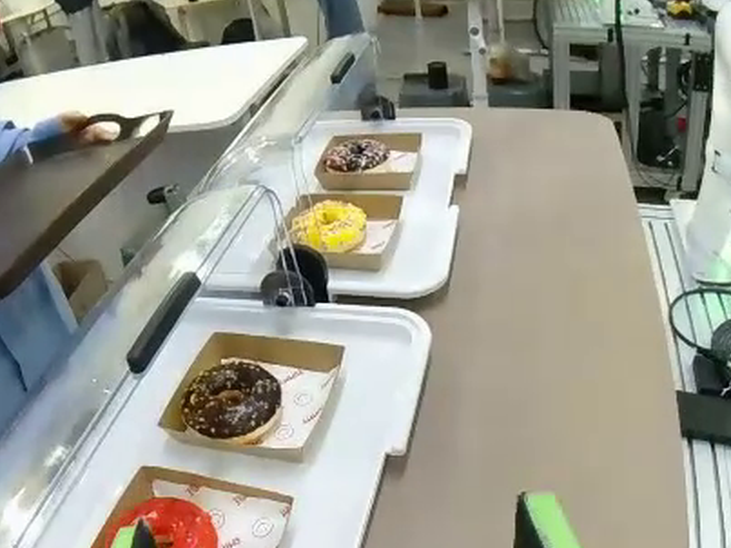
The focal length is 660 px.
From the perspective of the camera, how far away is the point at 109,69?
1685 mm

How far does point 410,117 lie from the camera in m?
1.124

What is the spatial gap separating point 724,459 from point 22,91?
1896mm

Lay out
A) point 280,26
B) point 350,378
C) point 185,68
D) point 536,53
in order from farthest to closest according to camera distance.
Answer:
point 280,26 > point 536,53 > point 185,68 > point 350,378

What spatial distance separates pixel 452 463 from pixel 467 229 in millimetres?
358

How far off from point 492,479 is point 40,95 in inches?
64.14

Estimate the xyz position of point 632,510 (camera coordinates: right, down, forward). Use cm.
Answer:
(22.0, 18.4, 47.9)

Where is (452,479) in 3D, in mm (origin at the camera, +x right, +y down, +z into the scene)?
(75, 168, 523)

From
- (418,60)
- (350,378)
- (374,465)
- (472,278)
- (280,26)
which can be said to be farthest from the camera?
(280,26)

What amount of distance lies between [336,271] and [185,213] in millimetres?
224

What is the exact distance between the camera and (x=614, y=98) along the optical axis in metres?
2.808

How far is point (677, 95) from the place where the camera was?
254.0 centimetres

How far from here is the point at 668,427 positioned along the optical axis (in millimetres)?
543

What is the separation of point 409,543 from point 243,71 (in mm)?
1246

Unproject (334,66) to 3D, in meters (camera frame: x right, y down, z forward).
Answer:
(-0.034, -0.259, 0.793)

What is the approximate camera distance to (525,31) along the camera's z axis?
11.846 feet

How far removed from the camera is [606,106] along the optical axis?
288.0 cm

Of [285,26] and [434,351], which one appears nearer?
[434,351]

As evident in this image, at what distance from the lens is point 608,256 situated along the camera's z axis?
75.3 centimetres

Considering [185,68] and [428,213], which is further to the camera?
[185,68]

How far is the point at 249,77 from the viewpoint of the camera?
143.9 centimetres

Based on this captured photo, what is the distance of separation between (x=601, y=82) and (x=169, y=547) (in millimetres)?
2959

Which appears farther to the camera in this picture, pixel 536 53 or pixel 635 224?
pixel 536 53
